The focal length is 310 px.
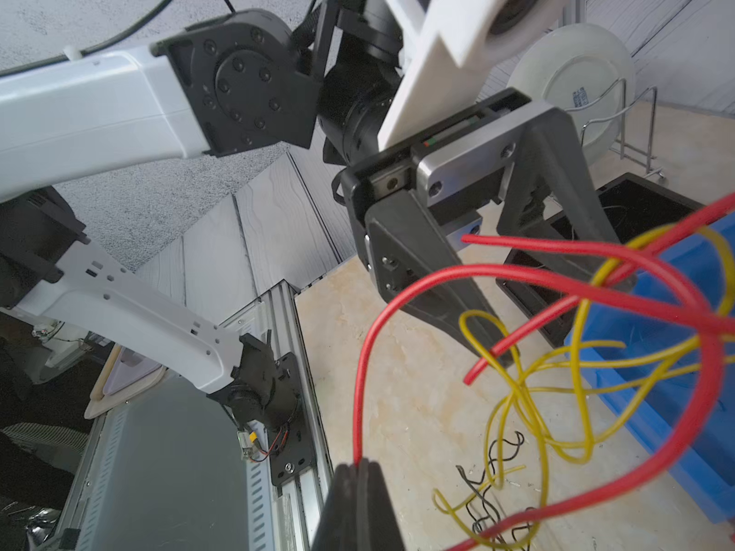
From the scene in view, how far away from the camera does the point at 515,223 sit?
0.177 metres

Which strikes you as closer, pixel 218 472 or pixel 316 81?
pixel 316 81

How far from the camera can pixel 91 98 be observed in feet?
0.565

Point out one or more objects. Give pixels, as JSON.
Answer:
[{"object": "red cable", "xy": [357, 391]}]

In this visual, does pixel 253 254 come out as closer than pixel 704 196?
No

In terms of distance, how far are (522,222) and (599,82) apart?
0.358 m

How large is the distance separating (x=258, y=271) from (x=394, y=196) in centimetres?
58.0

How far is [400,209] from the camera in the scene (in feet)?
0.454

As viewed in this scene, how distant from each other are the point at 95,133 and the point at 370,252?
18.0cm

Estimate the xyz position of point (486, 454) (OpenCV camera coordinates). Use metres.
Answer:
(0.129, 0.181, 0.330)

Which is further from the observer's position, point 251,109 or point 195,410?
point 195,410

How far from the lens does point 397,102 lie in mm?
135

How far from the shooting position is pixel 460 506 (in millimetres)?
311

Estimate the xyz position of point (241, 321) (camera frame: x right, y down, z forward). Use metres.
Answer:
(-0.278, 0.096, 0.668)

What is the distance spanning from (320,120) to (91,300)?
0.249 metres

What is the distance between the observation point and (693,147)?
17.54 inches

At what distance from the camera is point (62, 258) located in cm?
24.7

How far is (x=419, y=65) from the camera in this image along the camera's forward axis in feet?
0.394
